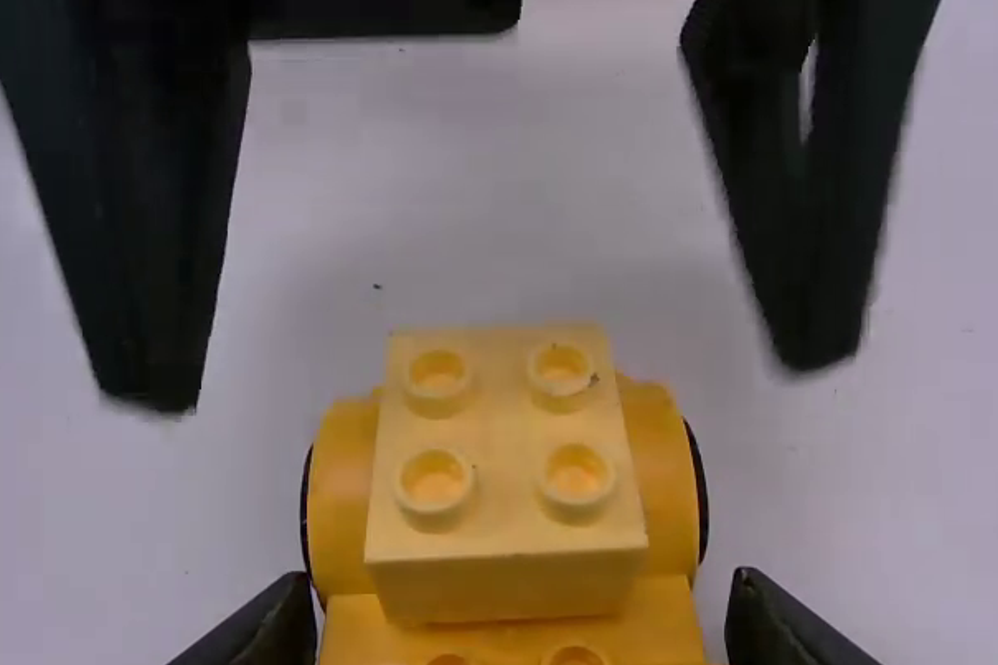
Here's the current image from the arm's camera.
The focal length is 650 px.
As seen by the hand camera, should the hand move up or down to line up on the block @ [505, 510]?

up

Quick one: lateral offset from the jaws to the block @ [505, 510]?

left: 0.002 metres

